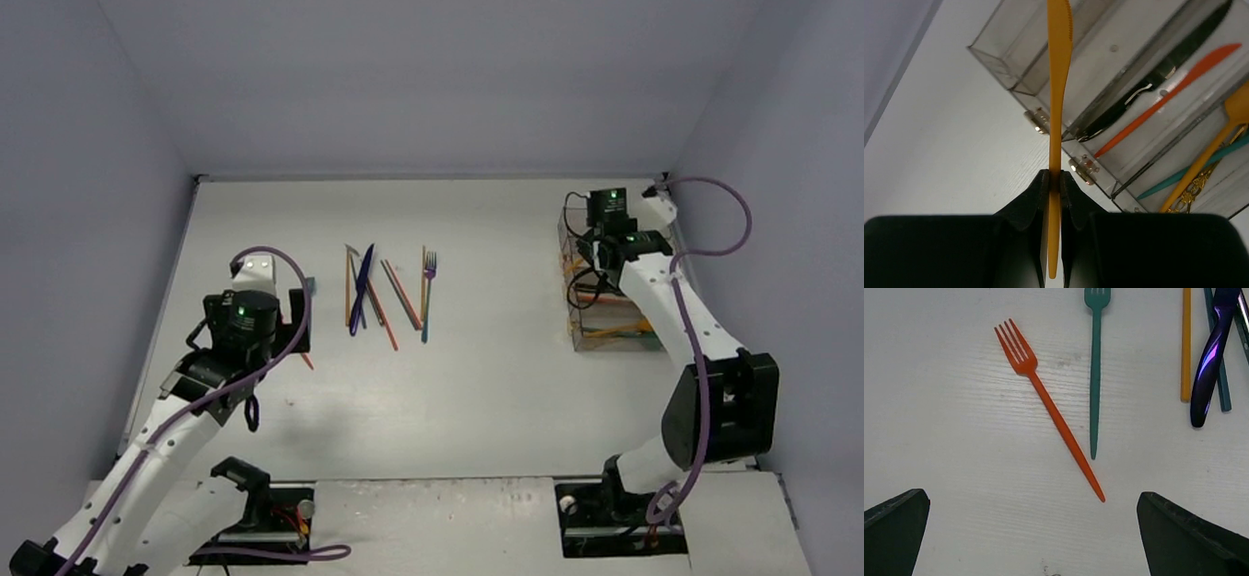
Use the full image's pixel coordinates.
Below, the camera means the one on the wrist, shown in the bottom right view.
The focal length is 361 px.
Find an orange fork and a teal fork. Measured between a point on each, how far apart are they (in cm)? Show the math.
Orange fork: at (1047, 406), depth ≈ 31.2 cm
Teal fork: at (1095, 360), depth ≈ 31.4 cm
Offset across the image ≈ 5.8 cm
Depth offset = 31.4 - 31.2 = 0.2 cm
Straight-line distance = √(offset across the image² + depth offset²) = √(5.8² + 0.2²) = 5.8 cm
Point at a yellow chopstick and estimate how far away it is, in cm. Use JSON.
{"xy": [1185, 314], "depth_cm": 31.3}
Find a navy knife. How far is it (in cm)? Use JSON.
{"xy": [1222, 323], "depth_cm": 29.8}
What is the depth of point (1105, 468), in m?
0.307
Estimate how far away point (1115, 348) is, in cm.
31.6
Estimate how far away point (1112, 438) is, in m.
0.309
